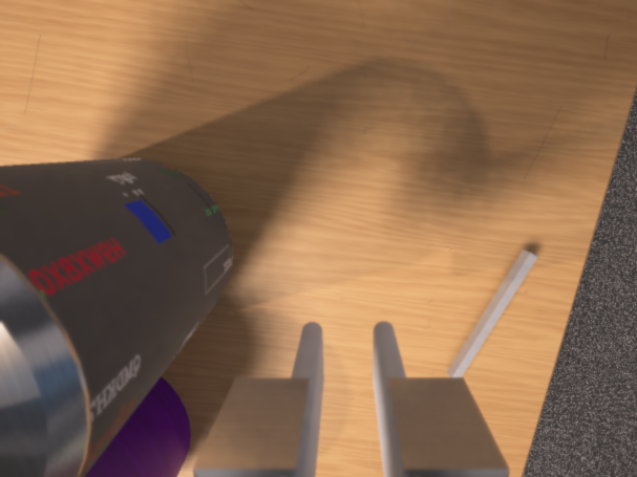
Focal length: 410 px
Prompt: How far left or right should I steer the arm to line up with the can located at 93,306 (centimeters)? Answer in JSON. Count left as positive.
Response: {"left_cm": 4.8}

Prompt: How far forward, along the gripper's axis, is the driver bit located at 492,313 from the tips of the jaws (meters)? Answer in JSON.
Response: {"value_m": 0.055}

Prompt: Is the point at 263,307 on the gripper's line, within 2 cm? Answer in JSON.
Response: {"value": false}

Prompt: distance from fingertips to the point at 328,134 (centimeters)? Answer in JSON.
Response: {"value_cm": 8.8}

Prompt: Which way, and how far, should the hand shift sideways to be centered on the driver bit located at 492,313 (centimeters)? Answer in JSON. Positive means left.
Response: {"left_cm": -6.2}

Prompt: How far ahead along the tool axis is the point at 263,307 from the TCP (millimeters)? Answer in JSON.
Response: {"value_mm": 59}

